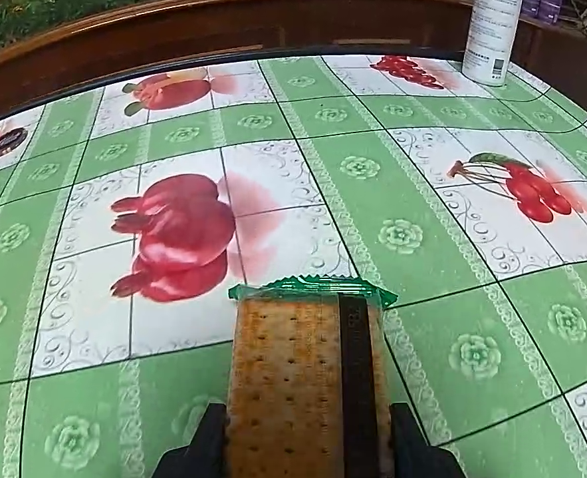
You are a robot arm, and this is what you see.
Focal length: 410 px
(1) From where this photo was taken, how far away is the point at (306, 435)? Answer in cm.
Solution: 9.5 cm
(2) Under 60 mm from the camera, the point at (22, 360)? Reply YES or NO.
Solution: NO
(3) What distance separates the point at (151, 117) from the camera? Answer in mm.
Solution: 283 mm
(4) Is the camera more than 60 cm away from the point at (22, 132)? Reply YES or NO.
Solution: NO
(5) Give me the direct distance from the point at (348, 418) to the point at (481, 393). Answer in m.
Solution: 0.061 m
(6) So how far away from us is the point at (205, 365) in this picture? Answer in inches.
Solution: 5.4 in
